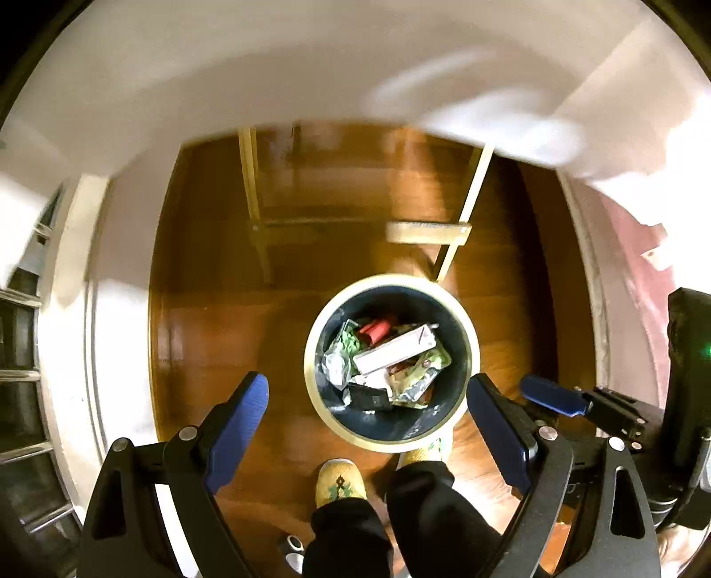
How far does the spot at pixel (367,400) lie from the point of view of this shot?
1) 22 centimetres
2) 46 centimetres
Answer: 2
The spot at pixel (496,363) — depth?
1) 110 centimetres
2) 36 centimetres
3) 63 centimetres
4) 194 centimetres
Answer: 3
Quick one: depth of the spot at pixel (418,256)?
1) 15 centimetres
2) 64 centimetres
3) 31 centimetres
Answer: 2
What depth does the camera see the spot at pixel (428,202) at?
1) 68 centimetres
2) 116 centimetres
Answer: 1
what depth is the spot at pixel (153,411) at
1) 25 centimetres
2) 43 centimetres
Answer: 2
28 centimetres: is the spot at pixel (525,271) farther than that from the camera?
1) Yes
2) No
Answer: 1
How far are the spot at pixel (496,363) and the spot at pixel (153,411) from each other?
1) 81 centimetres
2) 51 centimetres
Answer: 1
Roughly how far is the spot at pixel (338,261) from the spot at pixel (428,202) in the actual scene?
1) 236 centimetres
2) 118 centimetres
3) 29 centimetres
4) 59 centimetres
Answer: 3
